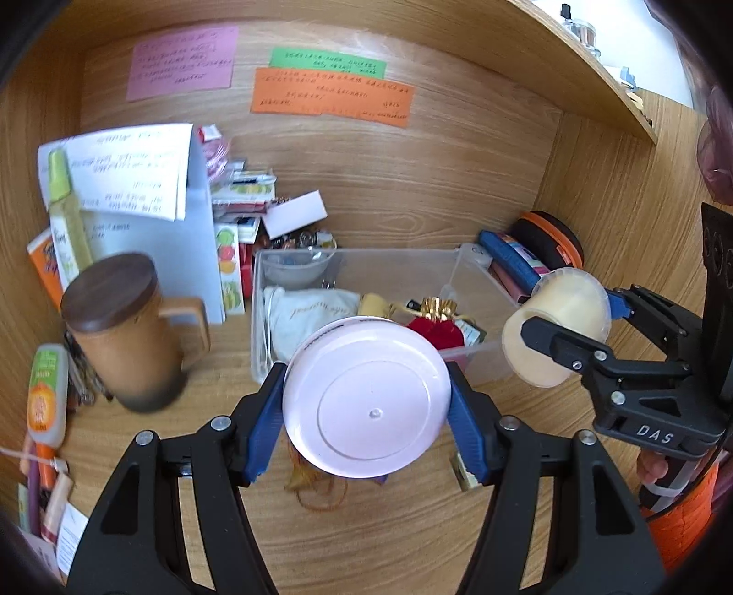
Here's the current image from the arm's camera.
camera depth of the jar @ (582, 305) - 135 mm
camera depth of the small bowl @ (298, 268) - 304 mm
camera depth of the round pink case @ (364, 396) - 88 mm
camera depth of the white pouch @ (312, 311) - 256 mm
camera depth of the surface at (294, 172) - 336 mm
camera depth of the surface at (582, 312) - 132 mm
